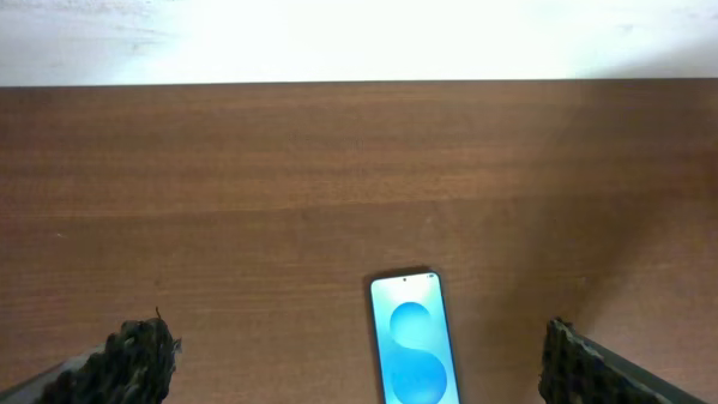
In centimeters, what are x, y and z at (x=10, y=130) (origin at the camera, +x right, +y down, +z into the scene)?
(-36.6, -7.5, 41.1)

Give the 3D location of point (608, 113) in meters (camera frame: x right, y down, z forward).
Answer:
(0.319, -0.113, 0.489)

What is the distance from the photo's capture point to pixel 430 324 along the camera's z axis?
0.396 m

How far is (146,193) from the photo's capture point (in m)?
0.409

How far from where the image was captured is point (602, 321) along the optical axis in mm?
422

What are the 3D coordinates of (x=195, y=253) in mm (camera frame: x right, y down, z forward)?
(-167, 53, 400)

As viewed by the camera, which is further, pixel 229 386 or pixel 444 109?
pixel 444 109

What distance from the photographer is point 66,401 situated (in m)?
0.062

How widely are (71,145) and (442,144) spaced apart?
0.405 metres

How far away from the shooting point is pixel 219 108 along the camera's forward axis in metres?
0.440

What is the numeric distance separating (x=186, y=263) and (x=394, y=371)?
236mm

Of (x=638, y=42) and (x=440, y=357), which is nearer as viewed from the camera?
(x=440, y=357)

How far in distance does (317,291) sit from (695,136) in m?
0.521

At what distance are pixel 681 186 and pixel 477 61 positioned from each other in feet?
0.996

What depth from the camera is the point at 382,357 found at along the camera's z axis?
1.265ft

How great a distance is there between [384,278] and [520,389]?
182 mm

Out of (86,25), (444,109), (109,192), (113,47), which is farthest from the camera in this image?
(444,109)

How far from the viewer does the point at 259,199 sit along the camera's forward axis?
41.9 centimetres

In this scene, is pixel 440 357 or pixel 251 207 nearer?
pixel 440 357

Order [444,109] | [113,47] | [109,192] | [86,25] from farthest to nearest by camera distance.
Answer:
[444,109], [109,192], [113,47], [86,25]

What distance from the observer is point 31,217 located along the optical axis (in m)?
0.393

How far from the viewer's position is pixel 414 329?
0.393 m

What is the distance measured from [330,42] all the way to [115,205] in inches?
10.88
